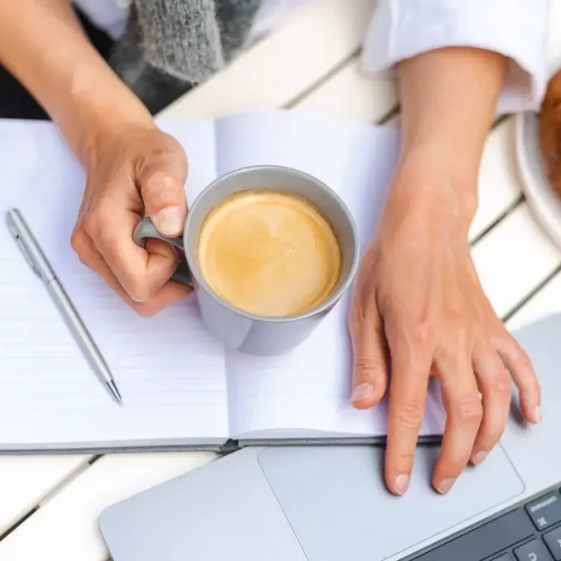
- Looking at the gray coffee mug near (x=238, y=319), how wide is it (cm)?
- 10.2 centimeters.
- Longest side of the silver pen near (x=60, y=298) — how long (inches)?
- 5.2 inches.
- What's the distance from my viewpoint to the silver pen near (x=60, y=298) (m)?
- 0.644 meters.
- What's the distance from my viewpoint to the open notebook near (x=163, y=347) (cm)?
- 64.4 centimeters.
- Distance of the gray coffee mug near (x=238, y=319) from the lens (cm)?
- 57.5 centimeters.
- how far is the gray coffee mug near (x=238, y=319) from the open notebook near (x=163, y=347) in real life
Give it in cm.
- 8.7 centimeters.
